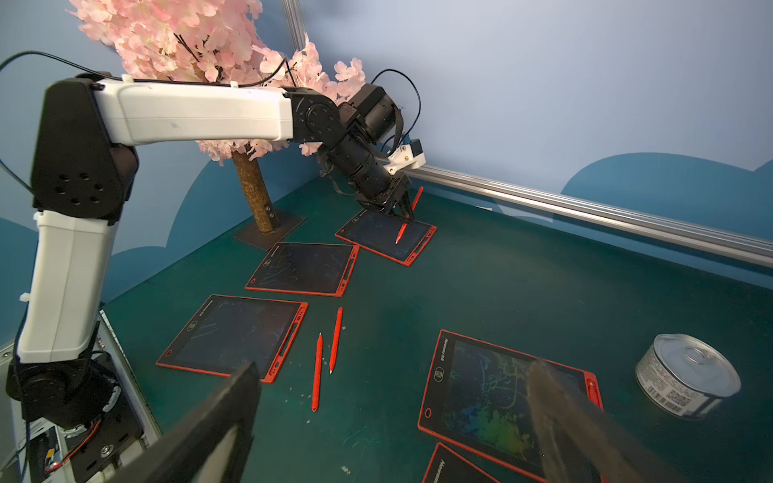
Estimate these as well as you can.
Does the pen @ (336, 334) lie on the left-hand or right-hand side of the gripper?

Looks like left.

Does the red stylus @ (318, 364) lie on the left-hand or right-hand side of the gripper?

Looks like left.

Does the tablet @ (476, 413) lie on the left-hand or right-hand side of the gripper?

Looks like right.

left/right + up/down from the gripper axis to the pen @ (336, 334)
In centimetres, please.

It's 9.3 centimetres left and 29.0 centimetres down in the gripper's frame.

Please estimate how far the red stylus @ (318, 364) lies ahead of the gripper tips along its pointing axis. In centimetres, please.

Estimated 23.9 centimetres.

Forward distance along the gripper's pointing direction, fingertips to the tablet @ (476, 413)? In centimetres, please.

16.4 centimetres in the pointing direction.

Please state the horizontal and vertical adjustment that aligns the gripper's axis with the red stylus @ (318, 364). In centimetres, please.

It's 11.6 centimetres left and 30.1 centimetres down.

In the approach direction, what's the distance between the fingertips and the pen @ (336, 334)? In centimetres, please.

I'd say 28.9 centimetres.

